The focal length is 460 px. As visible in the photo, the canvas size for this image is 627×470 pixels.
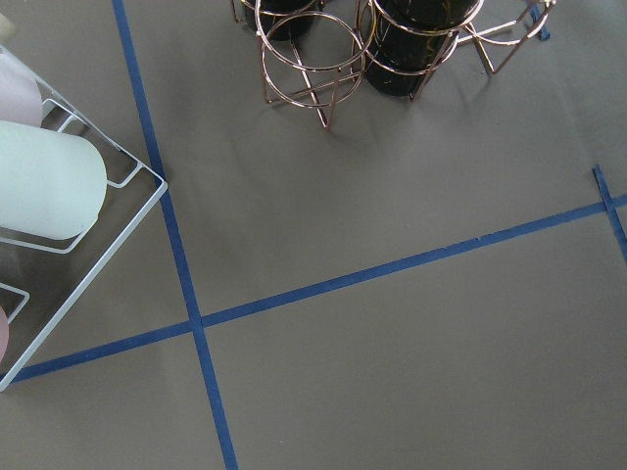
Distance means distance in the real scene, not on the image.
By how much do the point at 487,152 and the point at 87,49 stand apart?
1.285 feet

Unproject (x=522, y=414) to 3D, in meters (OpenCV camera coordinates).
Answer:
(0.183, 0.156, 0.400)

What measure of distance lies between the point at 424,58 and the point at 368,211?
13.8 centimetres

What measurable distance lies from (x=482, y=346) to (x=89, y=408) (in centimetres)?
34.3

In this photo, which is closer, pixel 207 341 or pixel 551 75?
pixel 207 341

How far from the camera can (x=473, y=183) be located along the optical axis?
43.0 centimetres

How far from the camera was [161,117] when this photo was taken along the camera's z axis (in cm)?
42.3

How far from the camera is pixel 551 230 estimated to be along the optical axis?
0.427 meters

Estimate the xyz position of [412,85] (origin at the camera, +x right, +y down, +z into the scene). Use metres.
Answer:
(0.091, -0.140, 0.420)

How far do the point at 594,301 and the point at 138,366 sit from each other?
0.412m

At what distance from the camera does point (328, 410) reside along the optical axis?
392mm

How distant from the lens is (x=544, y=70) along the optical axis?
45.2 cm

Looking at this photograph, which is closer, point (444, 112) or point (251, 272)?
point (251, 272)

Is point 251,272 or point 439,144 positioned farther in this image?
point 439,144

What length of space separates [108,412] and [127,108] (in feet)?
0.888

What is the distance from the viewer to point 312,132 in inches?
16.90

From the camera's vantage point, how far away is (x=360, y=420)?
392 mm

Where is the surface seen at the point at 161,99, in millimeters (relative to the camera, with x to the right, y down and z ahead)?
(-143, -129, 426)

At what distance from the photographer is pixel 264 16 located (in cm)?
39.9

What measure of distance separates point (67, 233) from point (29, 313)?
125 millimetres

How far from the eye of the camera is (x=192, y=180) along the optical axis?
1.366 ft
